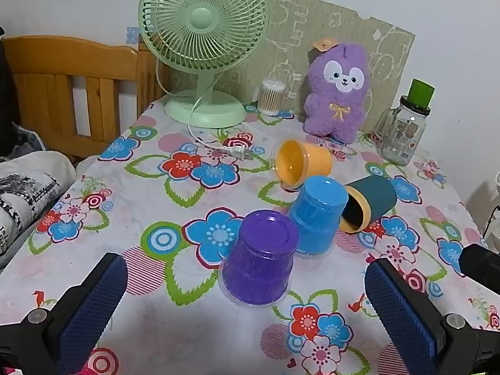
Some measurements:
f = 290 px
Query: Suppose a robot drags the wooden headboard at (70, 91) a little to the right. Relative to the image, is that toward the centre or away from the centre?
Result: Toward the centre
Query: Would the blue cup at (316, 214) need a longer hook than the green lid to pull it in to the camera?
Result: No
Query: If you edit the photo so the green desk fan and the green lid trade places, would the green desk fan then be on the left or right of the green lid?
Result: Right
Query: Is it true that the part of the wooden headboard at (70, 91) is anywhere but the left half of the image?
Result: No
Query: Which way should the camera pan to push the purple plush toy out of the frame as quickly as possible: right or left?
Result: Left
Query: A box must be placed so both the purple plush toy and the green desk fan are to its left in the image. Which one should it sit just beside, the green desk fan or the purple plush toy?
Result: The purple plush toy
